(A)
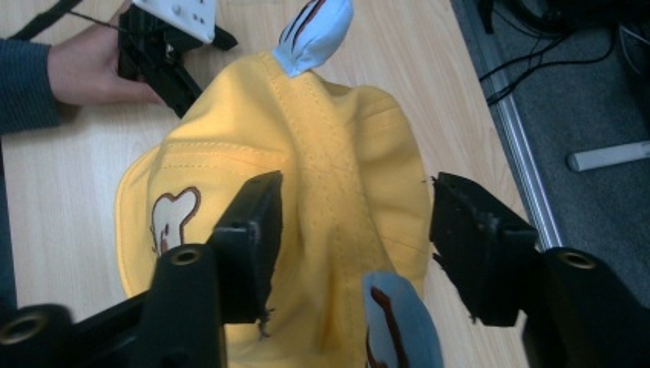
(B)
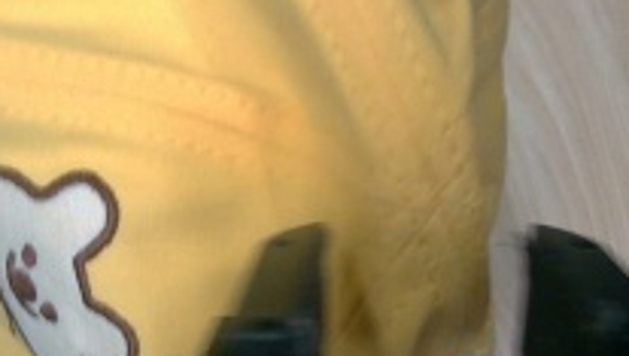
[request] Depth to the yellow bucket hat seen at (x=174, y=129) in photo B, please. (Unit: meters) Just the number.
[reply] 0.12
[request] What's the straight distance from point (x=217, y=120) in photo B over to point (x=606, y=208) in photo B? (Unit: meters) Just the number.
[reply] 0.37
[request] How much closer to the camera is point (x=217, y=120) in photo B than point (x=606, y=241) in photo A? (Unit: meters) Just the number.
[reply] 1.10
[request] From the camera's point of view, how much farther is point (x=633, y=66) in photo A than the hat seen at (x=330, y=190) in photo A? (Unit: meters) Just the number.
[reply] 1.31
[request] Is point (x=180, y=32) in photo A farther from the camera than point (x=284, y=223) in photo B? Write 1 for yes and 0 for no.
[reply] 1
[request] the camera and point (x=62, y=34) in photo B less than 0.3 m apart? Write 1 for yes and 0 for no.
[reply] 1
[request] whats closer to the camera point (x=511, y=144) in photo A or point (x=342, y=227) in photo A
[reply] point (x=342, y=227) in photo A
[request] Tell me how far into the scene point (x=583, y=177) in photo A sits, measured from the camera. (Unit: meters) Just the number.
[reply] 1.27
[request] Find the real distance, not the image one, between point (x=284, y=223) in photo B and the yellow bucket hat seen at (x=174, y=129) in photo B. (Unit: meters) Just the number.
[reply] 0.03
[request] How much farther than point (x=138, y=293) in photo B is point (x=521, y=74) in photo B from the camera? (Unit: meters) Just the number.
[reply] 0.32
